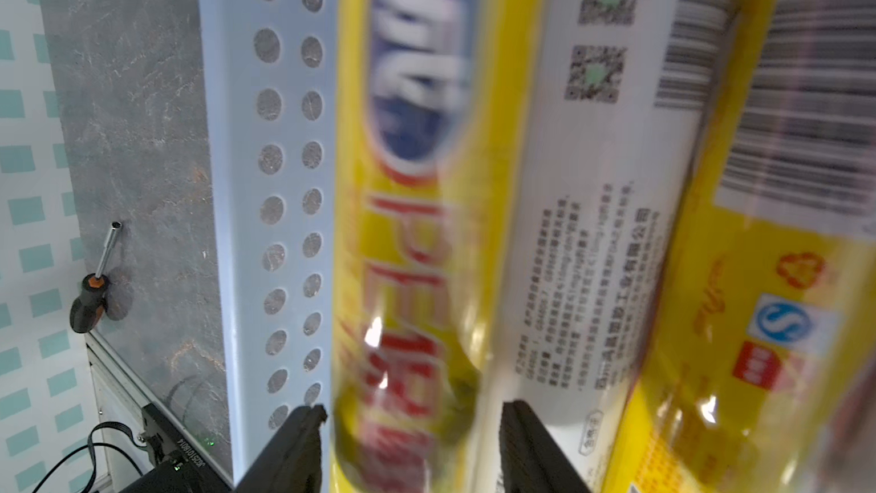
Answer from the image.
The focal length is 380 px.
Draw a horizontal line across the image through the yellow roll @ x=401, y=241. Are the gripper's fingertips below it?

yes

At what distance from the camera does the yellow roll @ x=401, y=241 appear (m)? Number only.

0.08

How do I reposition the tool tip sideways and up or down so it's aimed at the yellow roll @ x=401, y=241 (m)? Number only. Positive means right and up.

[+0.00, +0.05]

